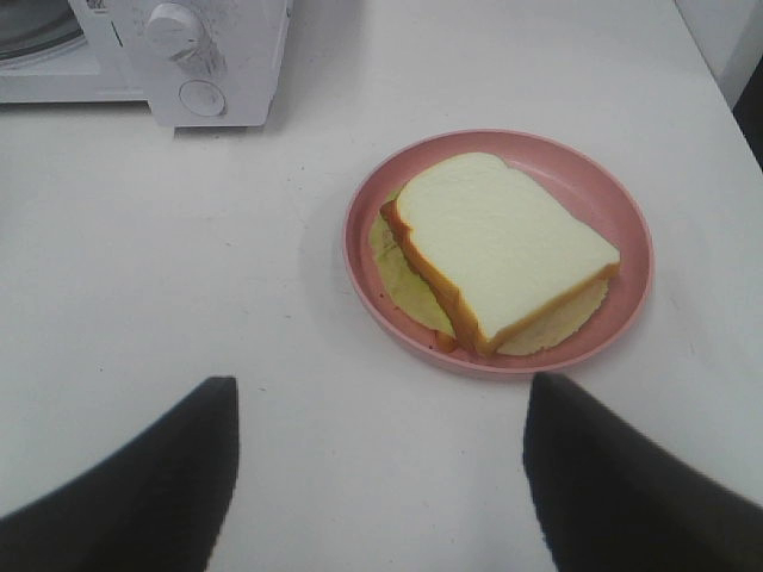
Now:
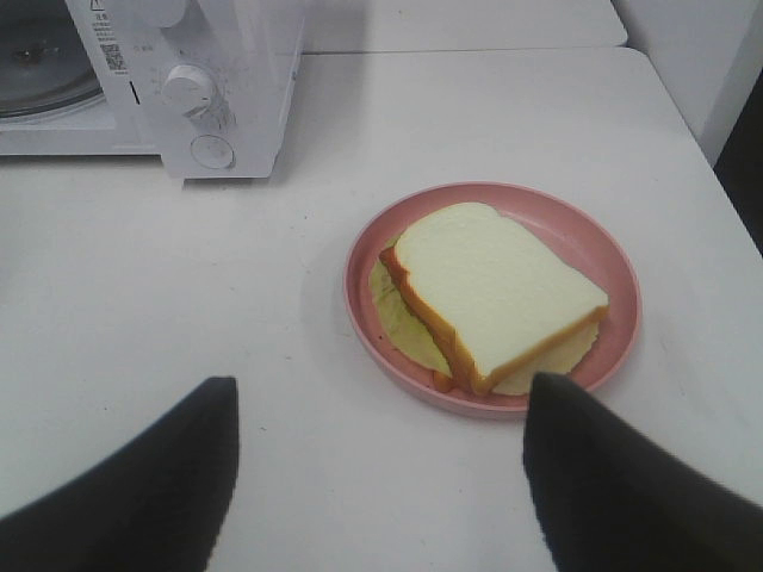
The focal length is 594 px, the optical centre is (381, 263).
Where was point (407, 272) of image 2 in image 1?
[409, 228]
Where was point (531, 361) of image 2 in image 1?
[537, 321]
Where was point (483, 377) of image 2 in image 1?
[487, 339]
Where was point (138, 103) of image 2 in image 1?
[121, 45]
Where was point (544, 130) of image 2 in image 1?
[554, 71]
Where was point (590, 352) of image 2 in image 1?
[598, 310]
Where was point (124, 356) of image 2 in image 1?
[118, 316]
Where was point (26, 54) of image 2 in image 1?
out of view
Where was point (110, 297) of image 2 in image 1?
[101, 253]
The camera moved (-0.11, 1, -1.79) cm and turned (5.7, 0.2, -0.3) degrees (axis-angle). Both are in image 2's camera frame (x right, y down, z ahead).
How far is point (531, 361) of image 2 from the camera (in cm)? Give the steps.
Same point in image 1: (537, 321)
Lens distortion: small
Corrected for the turn = (537, 321) rotated by (-5.7, -0.2, 0.3) degrees = (537, 382)
Parallax in y = 382 - 361 = 21 px
Pixels from centre = 382 - 263 = 119 px
Depth = (focal length * move down - pixels from centre * move ahead) / parallax = (594 * 1 - 119 * (-1.79)) / 21 = (594 - (-213.01)) / 21 = 807.01 / 21 = 38.4 cm
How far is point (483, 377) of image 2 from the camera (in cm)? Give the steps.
Same point in image 1: (487, 339)
Lens distortion: small
Corrected for the turn = (487, 339) rotated by (-5.7, -0.2, 0.3) degrees = (486, 401)
Parallax in y = 401 - 377 = 24 px
Pixels from centre = 401 - 263 = 138 px
Depth = (focal length * move down - pixels from centre * move ahead) / parallax = (594 * 1 - 138 * (-1.79)) / 24 = (594 - (-247.02)) / 24 = 841.02 / 24 = 35.0 cm
